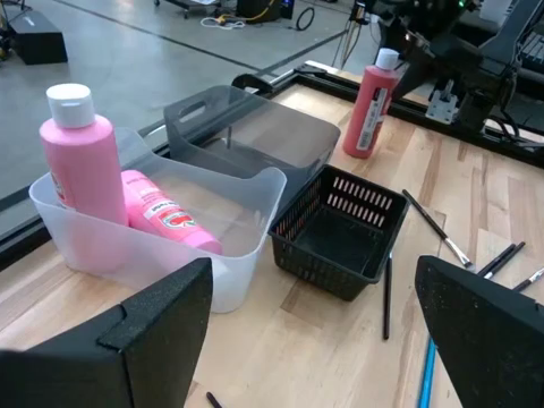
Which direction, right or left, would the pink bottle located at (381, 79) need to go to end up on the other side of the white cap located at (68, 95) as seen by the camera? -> left
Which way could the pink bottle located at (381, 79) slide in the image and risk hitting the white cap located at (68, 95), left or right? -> left
